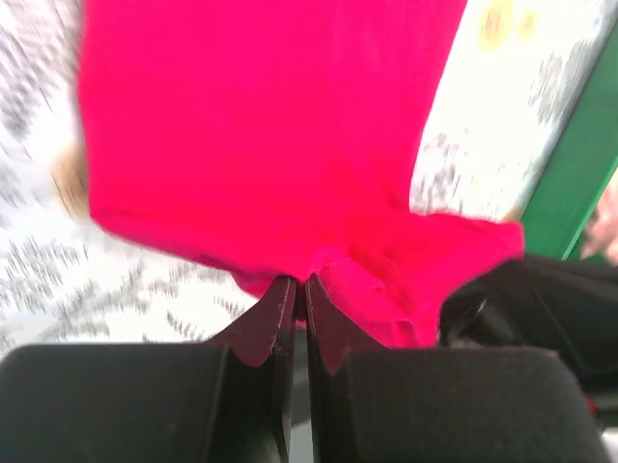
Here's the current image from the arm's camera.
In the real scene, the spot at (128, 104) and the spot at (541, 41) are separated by 33cm, point to point.
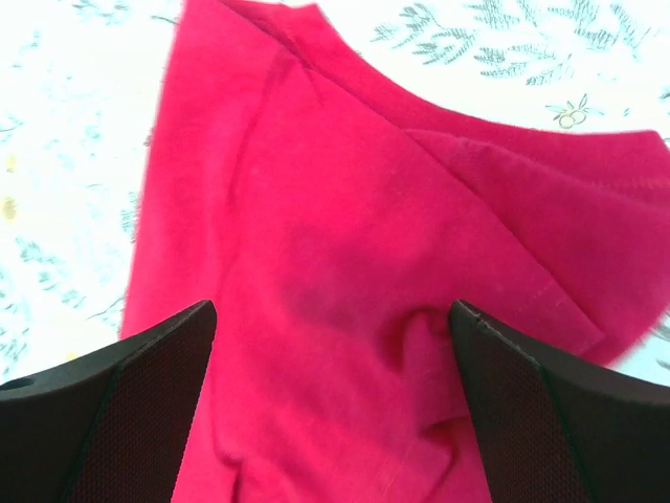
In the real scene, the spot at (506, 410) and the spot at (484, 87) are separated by 13cm, point to point.
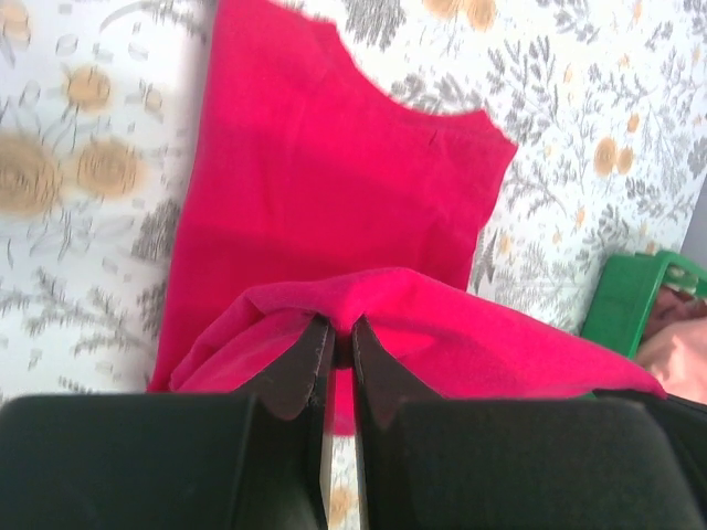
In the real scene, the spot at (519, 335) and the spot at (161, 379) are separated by 20cm, point to point.
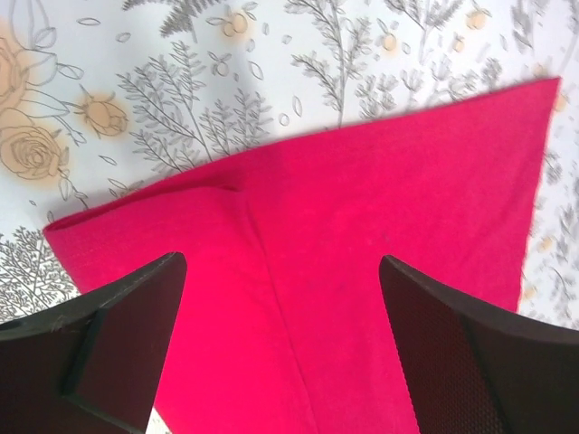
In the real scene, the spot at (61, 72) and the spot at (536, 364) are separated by 20cm, point to point.
